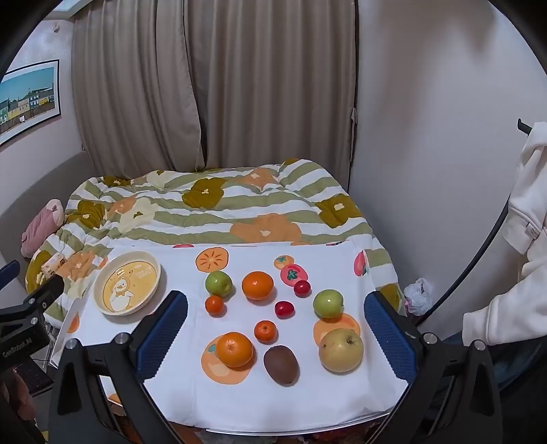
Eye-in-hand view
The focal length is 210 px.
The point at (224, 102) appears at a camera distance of 115 cm.
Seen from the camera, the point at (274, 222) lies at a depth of 88 cm.
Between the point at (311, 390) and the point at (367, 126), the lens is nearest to the point at (311, 390).
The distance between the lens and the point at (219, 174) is 128 cm.
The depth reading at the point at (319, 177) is 111 cm.
